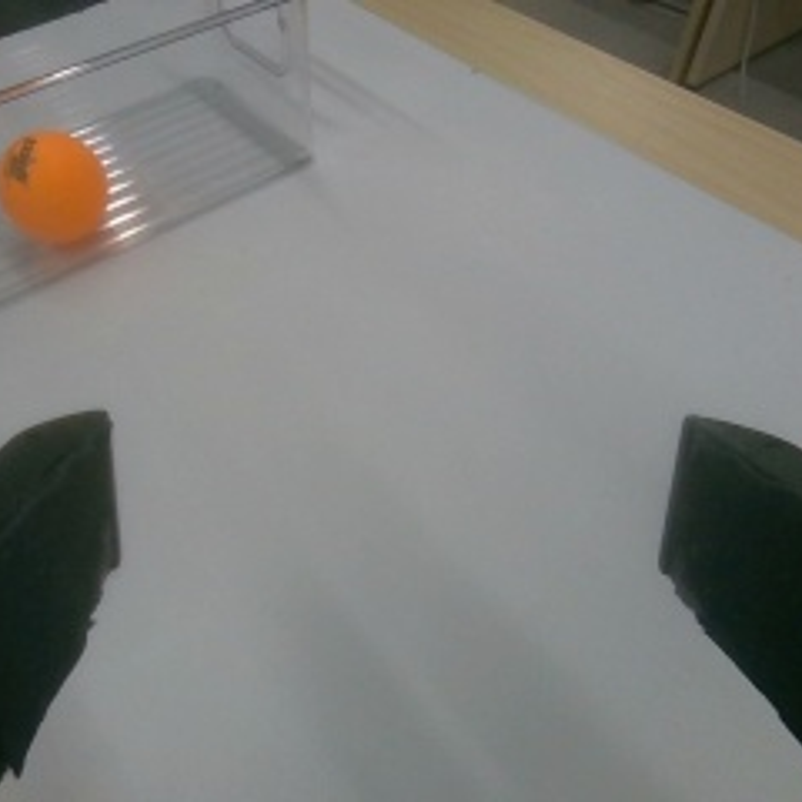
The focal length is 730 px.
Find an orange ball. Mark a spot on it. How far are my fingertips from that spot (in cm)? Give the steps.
Where the fingertips would meet: pixel (380, 443), depth ≈ 11.2 cm
Orange ball: pixel (51, 175), depth ≈ 25.7 cm
Forward = object depth - fingertip depth = 25.7 - 11.2 = 14.5 cm
Right of the fingertips ≈ -10.5 cm
Down from the fingertips ≈ -8.6 cm
Total distance = √(forward² + right² + down²) = √(14.5² + (-10.5)² + (-8.6)²) = 19.9 cm
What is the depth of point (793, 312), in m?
0.253
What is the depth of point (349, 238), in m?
0.284
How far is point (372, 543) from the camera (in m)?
0.205
